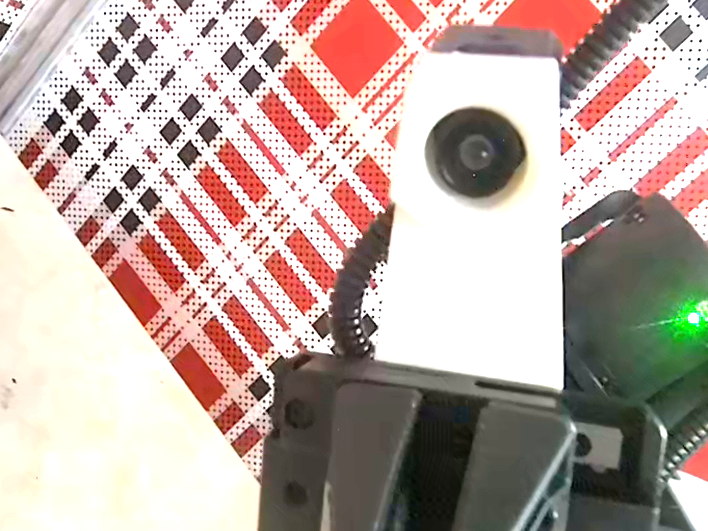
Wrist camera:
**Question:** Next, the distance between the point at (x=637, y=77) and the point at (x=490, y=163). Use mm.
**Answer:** about 541 mm

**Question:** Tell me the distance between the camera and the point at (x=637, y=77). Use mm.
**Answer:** about 626 mm

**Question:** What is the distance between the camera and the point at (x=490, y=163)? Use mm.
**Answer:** about 151 mm

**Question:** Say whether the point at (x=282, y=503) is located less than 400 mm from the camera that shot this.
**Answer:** yes

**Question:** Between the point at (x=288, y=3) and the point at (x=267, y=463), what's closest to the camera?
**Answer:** the point at (x=267, y=463)

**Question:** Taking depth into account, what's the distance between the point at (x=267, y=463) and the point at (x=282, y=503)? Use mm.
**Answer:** about 11 mm

